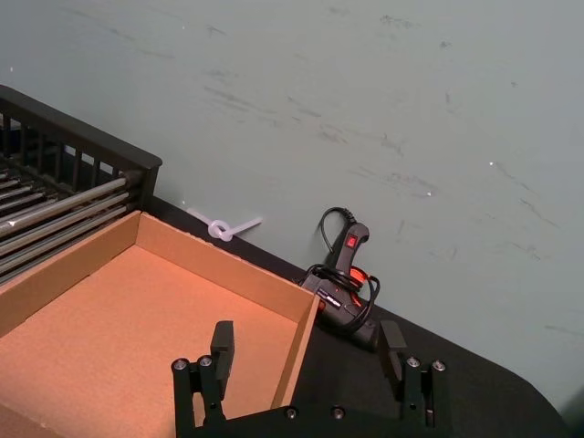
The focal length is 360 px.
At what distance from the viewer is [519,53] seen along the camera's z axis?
306 mm

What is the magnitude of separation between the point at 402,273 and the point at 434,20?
253 mm

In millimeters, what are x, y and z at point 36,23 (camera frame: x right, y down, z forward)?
(-308, -240, 426)

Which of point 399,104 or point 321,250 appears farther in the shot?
point 321,250

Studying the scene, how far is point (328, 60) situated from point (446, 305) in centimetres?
29.4

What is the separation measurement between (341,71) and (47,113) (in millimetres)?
296

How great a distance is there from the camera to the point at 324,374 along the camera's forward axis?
12.22 inches

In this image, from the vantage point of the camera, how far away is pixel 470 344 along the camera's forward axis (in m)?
0.42

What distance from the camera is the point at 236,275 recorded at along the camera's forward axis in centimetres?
34.9

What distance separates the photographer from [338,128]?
0.37m

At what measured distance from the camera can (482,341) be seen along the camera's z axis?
41.2 centimetres

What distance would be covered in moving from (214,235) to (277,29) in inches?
9.16

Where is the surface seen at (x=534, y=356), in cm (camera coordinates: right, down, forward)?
(27.1, 14.9, 40.1)

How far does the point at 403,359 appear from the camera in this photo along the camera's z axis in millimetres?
156

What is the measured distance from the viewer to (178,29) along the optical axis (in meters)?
0.38

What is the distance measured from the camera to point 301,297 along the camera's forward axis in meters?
0.34

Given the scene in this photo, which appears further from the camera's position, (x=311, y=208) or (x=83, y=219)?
(x=311, y=208)

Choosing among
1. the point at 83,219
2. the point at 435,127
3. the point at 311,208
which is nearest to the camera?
the point at 83,219

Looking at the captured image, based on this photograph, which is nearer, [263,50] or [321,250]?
[263,50]

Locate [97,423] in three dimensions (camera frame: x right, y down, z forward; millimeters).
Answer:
(-119, 121, 216)

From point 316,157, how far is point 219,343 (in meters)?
0.26

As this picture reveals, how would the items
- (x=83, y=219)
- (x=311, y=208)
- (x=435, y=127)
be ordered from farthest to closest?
(x=311, y=208), (x=435, y=127), (x=83, y=219)

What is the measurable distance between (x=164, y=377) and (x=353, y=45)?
0.33 m
